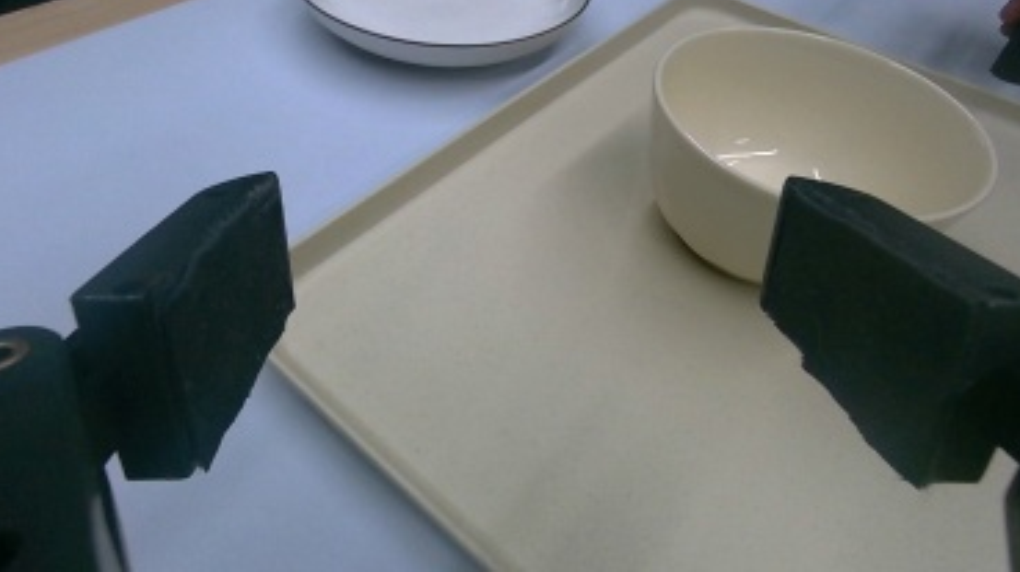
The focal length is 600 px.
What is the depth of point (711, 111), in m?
0.278
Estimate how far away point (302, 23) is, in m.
0.373
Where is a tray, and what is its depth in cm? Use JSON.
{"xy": [562, 377], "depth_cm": 21.2}
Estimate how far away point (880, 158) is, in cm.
25.6
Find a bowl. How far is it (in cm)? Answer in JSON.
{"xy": [780, 103], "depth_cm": 27.5}
